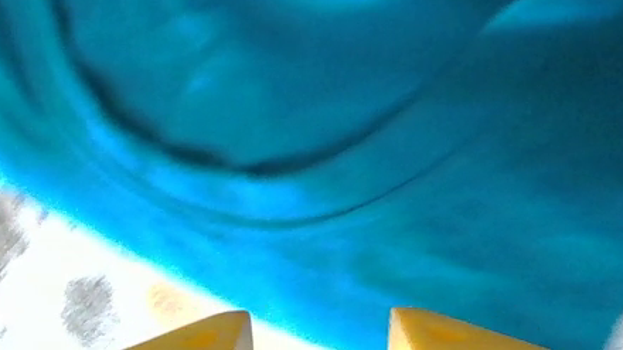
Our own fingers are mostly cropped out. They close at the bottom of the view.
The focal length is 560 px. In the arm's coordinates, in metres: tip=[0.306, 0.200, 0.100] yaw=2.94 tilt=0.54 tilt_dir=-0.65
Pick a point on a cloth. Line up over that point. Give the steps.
Cloth: at (433, 82)
Where the gripper would land: (414, 232)
Gap right in the picture ≈ 0.002 m
Gap up in the picture ≈ 0.036 m
Picture right, in the arm's axes = (cos(yaw), sin(yaw)) = (cos(2.94), sin(2.94)) = (-0.980, 0.200)
Picture up, in the arm's axes = (-sin(yaw), cos(yaw)) = (-0.200, -0.980)
Move = gap right × picture right + gap up × picture up = 0.002 × (-0.980, 0.200) + 0.036 × (-0.200, -0.980) = (-0.009, -0.035) m
Goal = tip + move = (0.306, 0.200) + (-0.009, -0.035) = (0.297, 0.165) m
Distance to move = √((-0.009)² + (-0.035)²) = 0.036 m
Lined up before the move (within 0.02 m)? 0.036 ≥ 0.02, so no
